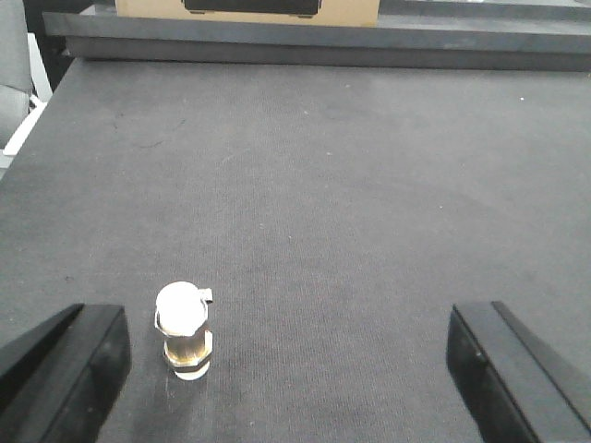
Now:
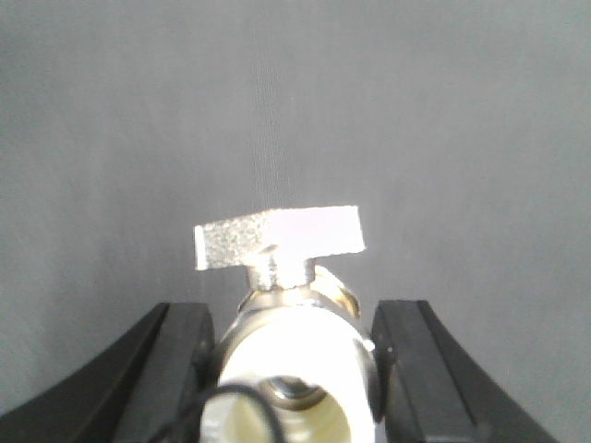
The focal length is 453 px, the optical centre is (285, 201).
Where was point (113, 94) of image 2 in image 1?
[117, 210]
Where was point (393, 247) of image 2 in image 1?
[341, 335]
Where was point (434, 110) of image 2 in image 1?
[375, 234]
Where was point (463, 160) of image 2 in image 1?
[398, 271]
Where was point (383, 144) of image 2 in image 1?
[334, 256]
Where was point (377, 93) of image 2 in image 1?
[330, 220]
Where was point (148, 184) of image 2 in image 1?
[135, 277]
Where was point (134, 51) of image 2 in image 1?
[139, 182]
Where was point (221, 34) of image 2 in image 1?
[210, 174]
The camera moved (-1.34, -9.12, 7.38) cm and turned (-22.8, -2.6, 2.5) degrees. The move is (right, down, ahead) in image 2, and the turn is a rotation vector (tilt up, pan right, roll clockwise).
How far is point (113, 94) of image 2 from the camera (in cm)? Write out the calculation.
In image 1: (117, 210)
Lens distortion: small
Without the rotation = (117, 210) rotated by (22.8, 2.6, -2.5) degrees = (126, 30)
Disparity in y = 30 − 94 = -64 px
Pixels from centre = 30 − 201 = -171 px
Depth = (focal length × move down − pixels from centre × move ahead) / disparity = (453 × (-9.12) − (-171) × 7.38) / (-64) = (-4131.36 − (-1261.98)) / (-64) = -2869.38 / (-64) = 44.8 cm
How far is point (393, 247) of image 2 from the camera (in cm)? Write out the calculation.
In image 1: (341, 335)
Lens distortion: small
Without the rotation = (341, 335) rotated by (22.8, 2.6, -2.5) degrees = (362, 148)
Disparity in y = 148 − 247 = -99 px
Pixels from centre = 148 − 201 = -53 px
Depth = (focal length × move down − pixels from centre × move ahead) / disparity = (453 × (-9.12) − (-53) × 7.38) / (-99) = (-4131.36 − (-391.14)) / (-99) = -3740.22 / (-99) = 37.8 cm
